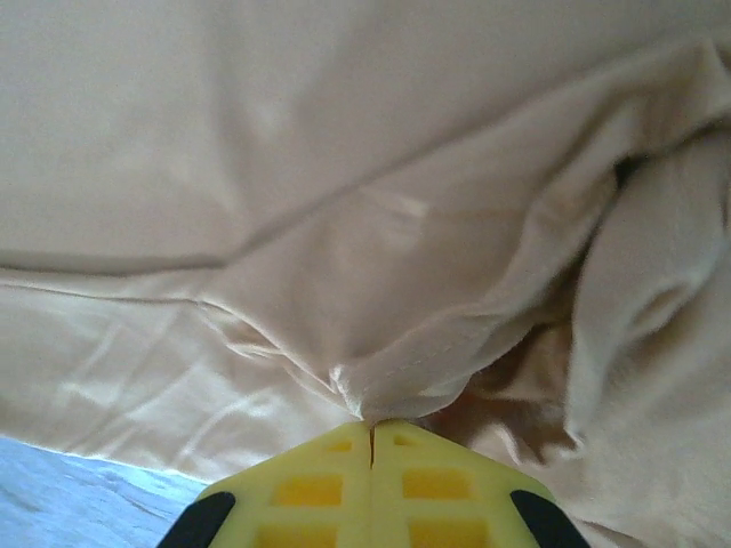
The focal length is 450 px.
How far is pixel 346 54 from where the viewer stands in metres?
0.11

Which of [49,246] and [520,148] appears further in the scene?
[49,246]

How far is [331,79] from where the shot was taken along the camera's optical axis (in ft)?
0.38

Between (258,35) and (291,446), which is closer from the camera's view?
(258,35)

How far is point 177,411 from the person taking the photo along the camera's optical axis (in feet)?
0.56

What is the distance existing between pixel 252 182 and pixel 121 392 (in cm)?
10.7

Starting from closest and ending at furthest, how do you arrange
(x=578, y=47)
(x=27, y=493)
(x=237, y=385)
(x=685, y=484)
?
(x=578, y=47) → (x=685, y=484) → (x=237, y=385) → (x=27, y=493)

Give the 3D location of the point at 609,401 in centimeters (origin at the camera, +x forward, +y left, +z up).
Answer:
(10.9, -6.0, -3.1)

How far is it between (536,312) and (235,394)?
4.19 inches

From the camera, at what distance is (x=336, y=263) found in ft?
0.43

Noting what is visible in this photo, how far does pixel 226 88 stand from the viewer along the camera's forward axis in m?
0.12

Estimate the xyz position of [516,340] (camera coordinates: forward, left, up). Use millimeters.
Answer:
(110, -37, -16)

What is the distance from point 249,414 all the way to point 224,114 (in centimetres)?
10.1

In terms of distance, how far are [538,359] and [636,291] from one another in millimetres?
29

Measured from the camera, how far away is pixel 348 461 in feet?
0.24

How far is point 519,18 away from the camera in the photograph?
0.10 metres

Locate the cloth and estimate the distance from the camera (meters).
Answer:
[422,377], 0.103 meters

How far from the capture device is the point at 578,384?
3.89 inches
